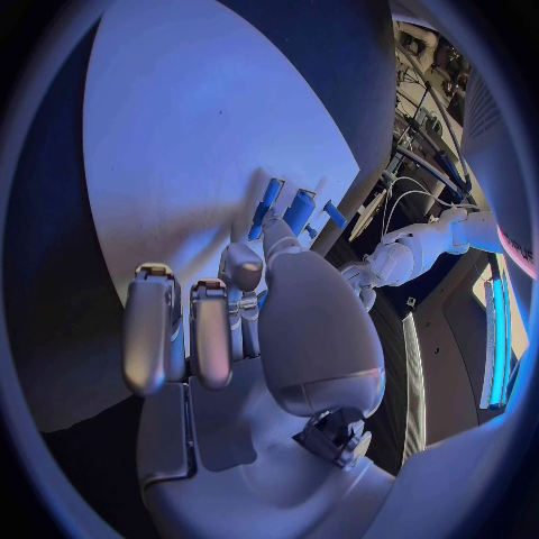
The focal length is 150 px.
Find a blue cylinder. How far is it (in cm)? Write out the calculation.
Location: (298, 213)
Endpoints: (290, 206), (308, 218)
Apparent size = √((308 − 290)² + (218 − 206)²) = 22 px
True size ≈ 2.1 cm
Distance = focal length × true size / apparent size = 150 × 2.1 / 22 = 14.3 cm
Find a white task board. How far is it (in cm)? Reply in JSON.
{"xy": [190, 112], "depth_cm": 5.3}
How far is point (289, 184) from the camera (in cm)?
12.3
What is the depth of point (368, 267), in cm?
33.2
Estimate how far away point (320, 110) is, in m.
0.102
